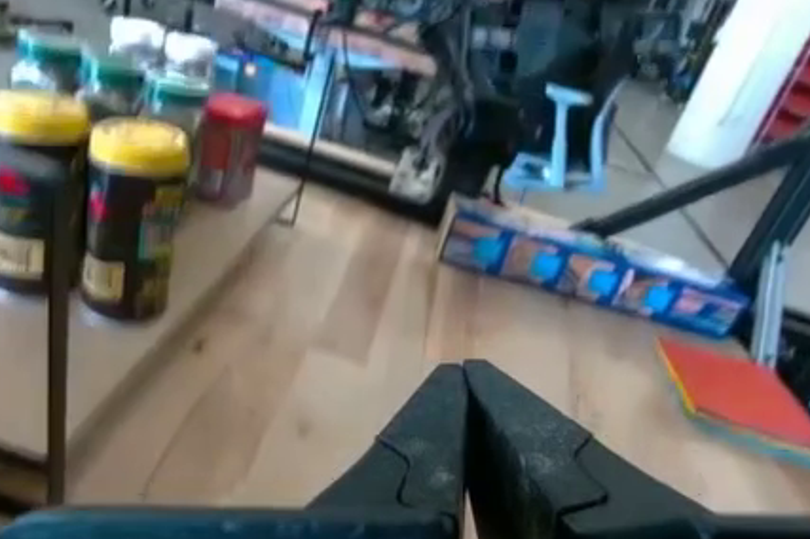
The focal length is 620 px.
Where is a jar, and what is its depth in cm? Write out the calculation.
Pixel: (46, 67)
Edge pixels: (17, 59), (80, 66)
Span in the image = sqrt((80 - 17)^2 + (66 - 59)^2) = 63 px
Physical span: about 4.1 cm
Distance = focal length * physical span / span in the image = 620 * 4.1 / 63 = 40.3 cm
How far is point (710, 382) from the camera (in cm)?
58.3
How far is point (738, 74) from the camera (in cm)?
376.3
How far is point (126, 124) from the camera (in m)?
0.32
